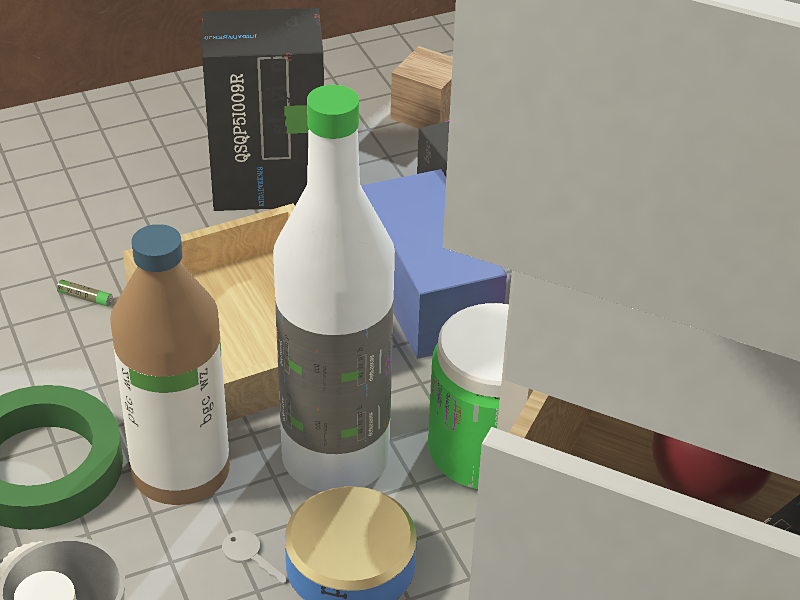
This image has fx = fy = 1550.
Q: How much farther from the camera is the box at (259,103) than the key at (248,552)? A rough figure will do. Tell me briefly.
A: 8 inches, approximately.
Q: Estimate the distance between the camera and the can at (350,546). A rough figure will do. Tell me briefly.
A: 39 inches.
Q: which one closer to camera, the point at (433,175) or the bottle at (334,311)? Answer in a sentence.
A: Pretty sure it's the bottle at (334,311).
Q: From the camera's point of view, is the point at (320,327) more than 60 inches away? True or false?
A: false
